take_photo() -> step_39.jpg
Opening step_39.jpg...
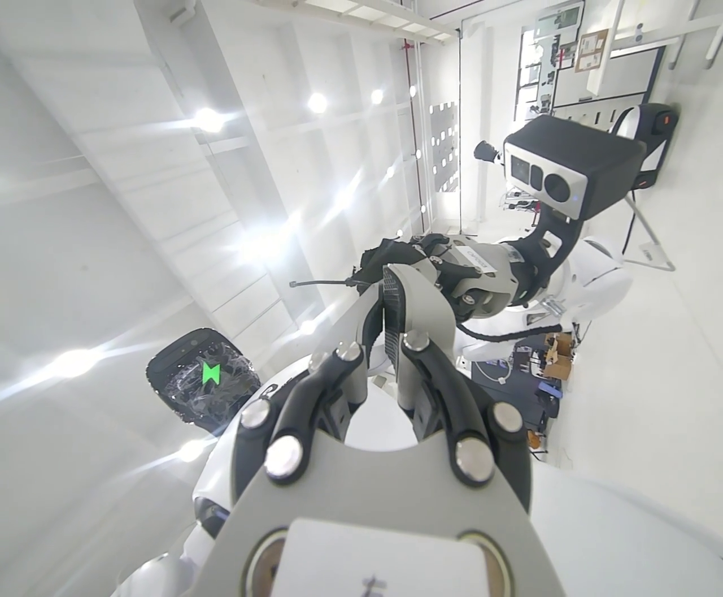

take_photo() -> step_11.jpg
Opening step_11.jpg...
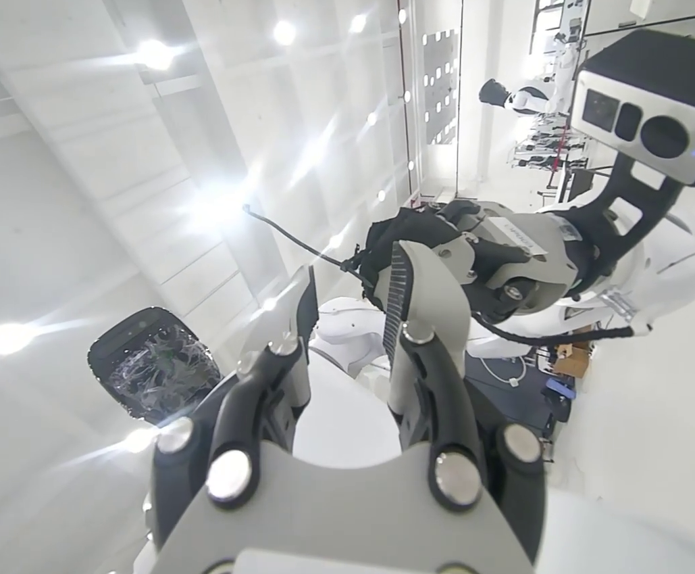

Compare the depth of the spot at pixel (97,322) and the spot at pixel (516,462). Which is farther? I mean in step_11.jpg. Of the spot at pixel (97,322) and the spot at pixel (516,462), the one farther from the camera is the spot at pixel (97,322).
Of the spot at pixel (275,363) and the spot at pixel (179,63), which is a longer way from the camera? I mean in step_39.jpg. In terms of distance to the camera, between the spot at pixel (275,363) and the spot at pixel (179,63) the larger belongs to the spot at pixel (275,363).
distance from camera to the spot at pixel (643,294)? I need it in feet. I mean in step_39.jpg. The spot at pixel (643,294) sits 7.1 feet from the camera.
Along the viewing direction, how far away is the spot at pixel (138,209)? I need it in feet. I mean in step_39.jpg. The camera's distance to the spot at pixel (138,209) comes out to 12.0 feet.
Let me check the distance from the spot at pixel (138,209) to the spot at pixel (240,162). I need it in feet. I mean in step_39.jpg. distance from the spot at pixel (138,209) to the spot at pixel (240,162) is roughly 5.5 feet
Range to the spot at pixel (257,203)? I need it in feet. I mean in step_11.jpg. The range from the camera to the spot at pixel (257,203) is 17.5 feet.
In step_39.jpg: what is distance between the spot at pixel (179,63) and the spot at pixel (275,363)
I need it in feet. As the crow flies, the spot at pixel (179,63) to the spot at pixel (275,363) is 19.7 feet.
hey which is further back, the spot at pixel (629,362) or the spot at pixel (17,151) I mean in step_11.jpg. Given the spot at pixel (629,362) and the spot at pixel (17,151), the farther one from the lens is the spot at pixel (17,151).
